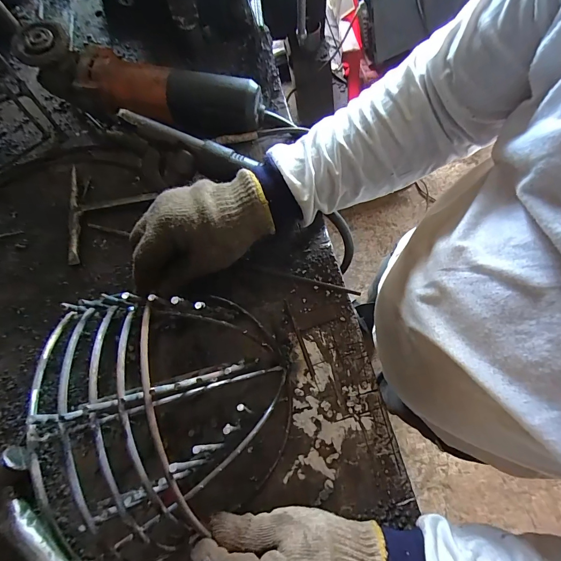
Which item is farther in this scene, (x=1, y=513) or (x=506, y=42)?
(x=1, y=513)

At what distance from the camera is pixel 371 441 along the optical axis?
0.321 meters

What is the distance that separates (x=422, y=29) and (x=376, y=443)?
4.955 feet

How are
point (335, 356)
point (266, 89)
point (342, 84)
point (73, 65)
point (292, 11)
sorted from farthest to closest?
1. point (342, 84)
2. point (292, 11)
3. point (266, 89)
4. point (73, 65)
5. point (335, 356)

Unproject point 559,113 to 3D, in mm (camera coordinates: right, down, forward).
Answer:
(162, -97, 176)

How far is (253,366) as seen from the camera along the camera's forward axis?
0.354 m

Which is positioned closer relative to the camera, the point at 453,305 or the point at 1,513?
the point at 453,305

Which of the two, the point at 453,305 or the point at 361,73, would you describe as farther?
the point at 361,73

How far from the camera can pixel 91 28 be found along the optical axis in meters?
0.498

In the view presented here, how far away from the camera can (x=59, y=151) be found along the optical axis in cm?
44.2

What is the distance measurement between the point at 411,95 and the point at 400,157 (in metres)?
0.051

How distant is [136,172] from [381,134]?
0.310m

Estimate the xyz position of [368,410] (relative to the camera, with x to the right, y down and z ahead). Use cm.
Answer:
(9.0, 13.1, 32.9)

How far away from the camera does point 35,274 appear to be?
15.81 inches

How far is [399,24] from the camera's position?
1167 millimetres

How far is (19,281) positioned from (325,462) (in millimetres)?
394

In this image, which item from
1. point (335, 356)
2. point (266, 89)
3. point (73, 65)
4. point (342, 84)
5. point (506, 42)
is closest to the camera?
point (506, 42)

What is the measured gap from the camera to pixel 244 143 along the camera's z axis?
0.430 meters

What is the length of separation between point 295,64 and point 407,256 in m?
1.202

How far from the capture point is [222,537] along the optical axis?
26.0 cm

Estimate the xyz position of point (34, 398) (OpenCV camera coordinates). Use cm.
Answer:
(-17.8, 8.6, 25.7)

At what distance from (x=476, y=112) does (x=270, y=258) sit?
0.245 m

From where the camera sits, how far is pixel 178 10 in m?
0.422
